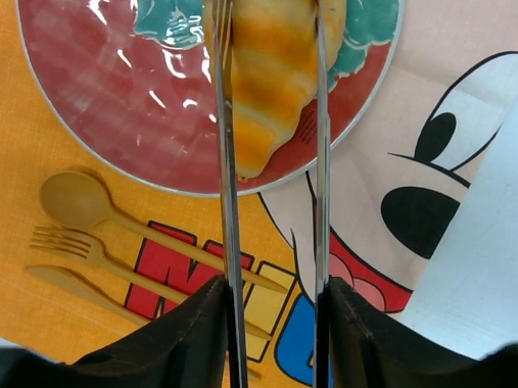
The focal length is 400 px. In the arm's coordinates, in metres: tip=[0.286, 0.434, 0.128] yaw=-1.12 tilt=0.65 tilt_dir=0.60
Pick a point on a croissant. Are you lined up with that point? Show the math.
Croissant: at (274, 13)
Spot straight below the gripper: (299, 220)
Offset right in the picture: about -0.007 m
Offset up in the picture: about 0.107 m
Picture right, in the arm's axes = (cos(yaw), sin(yaw)) = (cos(-1.12), sin(-1.12)) = (0.436, -0.900)
Picture up, in the arm's axes = (-sin(yaw), cos(yaw)) = (0.900, 0.436)
Move = offset right * picture right + offset up * picture up = -0.007 * (0.436, -0.900) + 0.107 * (0.900, 0.436) = (0.093, 0.053) m
Goal = tip + move = (0.286, 0.434) + (0.093, 0.053) = (0.379, 0.487) m
Length of the move = sqrt(0.093^2 + 0.053^2) = 0.107 m
Lined up (within 0.02 m)? 0.107 >= 0.02, so no
